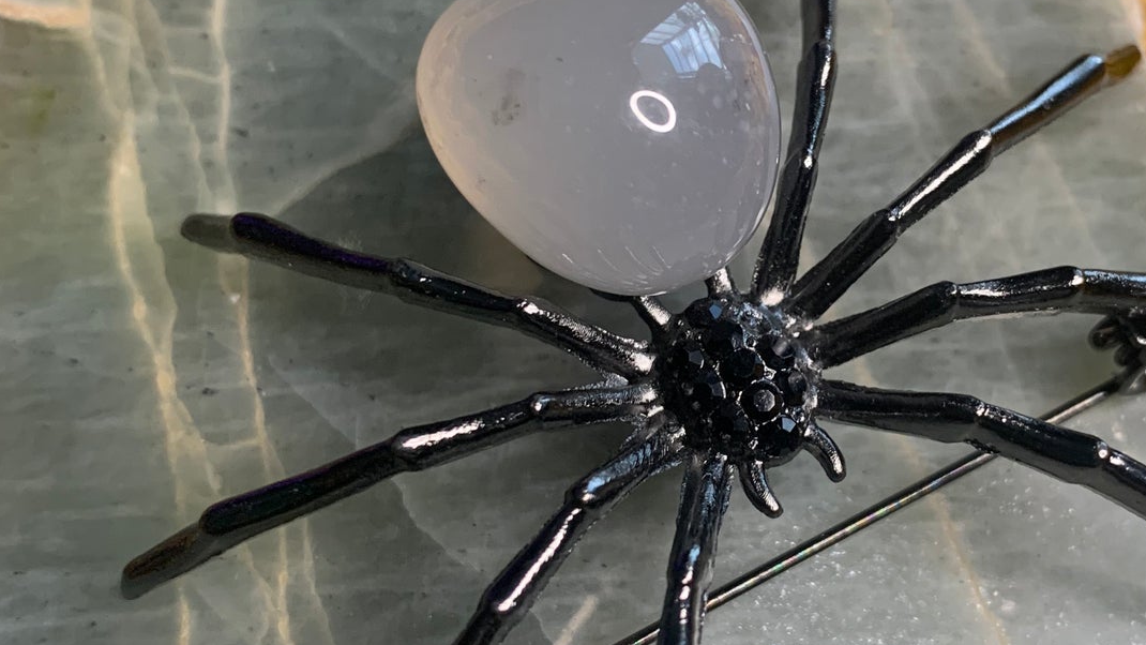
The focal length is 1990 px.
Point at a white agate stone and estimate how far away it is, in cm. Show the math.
Pixel: (607, 117)
Endpoints: (454, 5), (755, 220)
Apparent size = sqrt((755 - 454)^2 + (220 - 5)^2) = 370 px
Actual size: about 1.9 cm
Depth = focal length * actual size / apparent size = 1990 * 1.9 / 370 = 10.2 cm
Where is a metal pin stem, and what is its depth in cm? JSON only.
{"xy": [786, 560], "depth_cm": 10.9}
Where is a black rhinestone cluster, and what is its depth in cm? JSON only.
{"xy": [739, 379], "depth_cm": 10.5}
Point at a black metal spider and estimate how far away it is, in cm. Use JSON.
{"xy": [722, 435], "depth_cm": 10.5}
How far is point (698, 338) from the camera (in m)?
0.107
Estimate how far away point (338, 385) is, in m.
0.113
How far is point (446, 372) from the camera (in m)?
0.113
